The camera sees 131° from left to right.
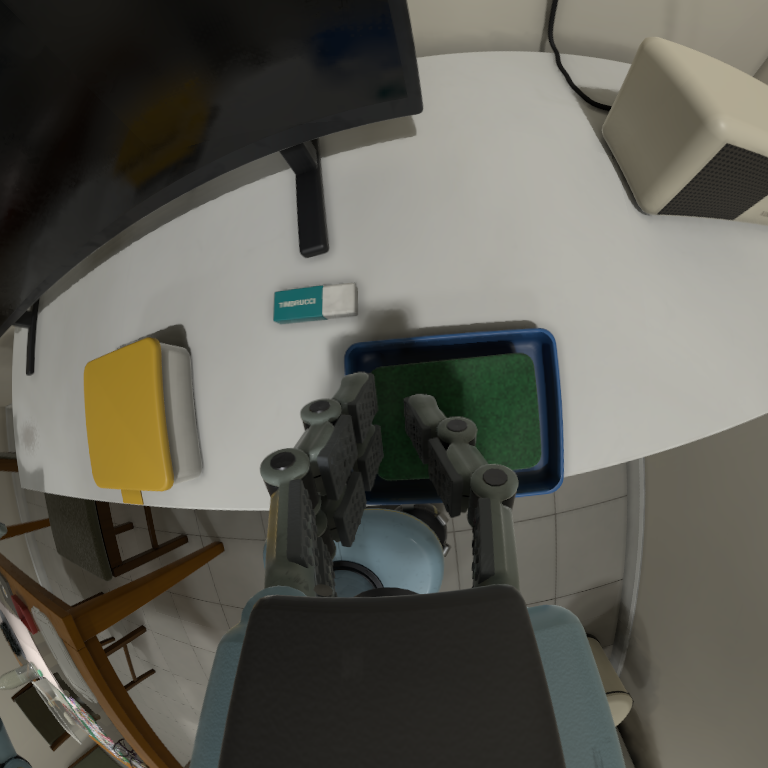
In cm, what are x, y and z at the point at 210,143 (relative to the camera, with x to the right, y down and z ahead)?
(-11.7, -16.2, 16.5)

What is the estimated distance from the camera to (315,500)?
96 millimetres

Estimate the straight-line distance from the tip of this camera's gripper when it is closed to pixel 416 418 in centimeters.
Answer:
1.7

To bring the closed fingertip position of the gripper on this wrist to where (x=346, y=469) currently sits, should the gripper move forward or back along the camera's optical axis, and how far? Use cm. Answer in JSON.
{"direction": "back", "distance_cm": 3.6}

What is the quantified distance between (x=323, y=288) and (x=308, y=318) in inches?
0.92

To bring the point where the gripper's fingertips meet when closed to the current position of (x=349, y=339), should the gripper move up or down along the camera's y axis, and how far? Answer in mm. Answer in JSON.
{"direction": "up", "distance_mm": 48}

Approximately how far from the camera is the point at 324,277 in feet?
0.775

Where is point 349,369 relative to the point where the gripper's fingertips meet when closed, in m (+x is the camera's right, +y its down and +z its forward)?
(-0.025, -0.026, 0.060)

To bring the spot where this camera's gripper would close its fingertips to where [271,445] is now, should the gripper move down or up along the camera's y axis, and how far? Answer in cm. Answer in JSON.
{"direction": "down", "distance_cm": 2.8}

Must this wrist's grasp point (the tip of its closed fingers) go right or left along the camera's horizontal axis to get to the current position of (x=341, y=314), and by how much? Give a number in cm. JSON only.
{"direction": "left", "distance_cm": 3.2}

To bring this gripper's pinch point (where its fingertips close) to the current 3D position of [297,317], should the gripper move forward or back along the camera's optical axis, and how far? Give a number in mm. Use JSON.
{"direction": "forward", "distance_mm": 81}

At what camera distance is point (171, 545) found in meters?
1.049

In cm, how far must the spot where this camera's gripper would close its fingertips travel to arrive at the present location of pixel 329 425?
4.3

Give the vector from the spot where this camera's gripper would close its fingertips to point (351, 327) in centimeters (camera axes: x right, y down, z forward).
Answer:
(-2.6, -5.7, 8.6)

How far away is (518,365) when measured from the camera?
0.574 ft

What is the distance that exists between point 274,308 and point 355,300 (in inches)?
2.36

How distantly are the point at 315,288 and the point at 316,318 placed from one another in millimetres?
21

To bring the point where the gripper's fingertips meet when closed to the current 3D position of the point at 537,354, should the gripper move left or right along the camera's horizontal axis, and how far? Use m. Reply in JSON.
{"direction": "right", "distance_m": 0.097}

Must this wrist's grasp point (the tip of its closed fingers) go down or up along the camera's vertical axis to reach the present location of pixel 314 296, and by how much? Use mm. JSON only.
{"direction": "up", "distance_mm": 78}

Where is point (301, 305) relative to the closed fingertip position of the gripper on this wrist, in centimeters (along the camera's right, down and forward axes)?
(-6.1, -7.2, 8.1)
